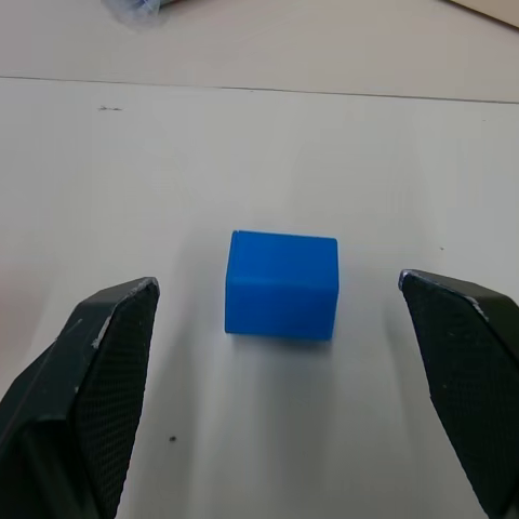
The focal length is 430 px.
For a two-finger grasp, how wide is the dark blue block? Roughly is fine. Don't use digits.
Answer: three centimetres
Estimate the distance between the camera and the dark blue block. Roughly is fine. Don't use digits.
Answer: eleven centimetres
